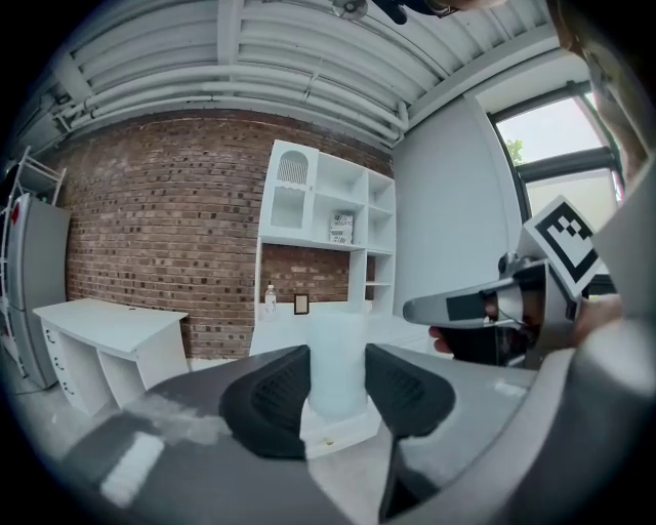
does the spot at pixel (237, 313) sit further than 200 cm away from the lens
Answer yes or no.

no

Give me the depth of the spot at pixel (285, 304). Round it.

106 cm

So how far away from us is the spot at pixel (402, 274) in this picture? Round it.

147 cm

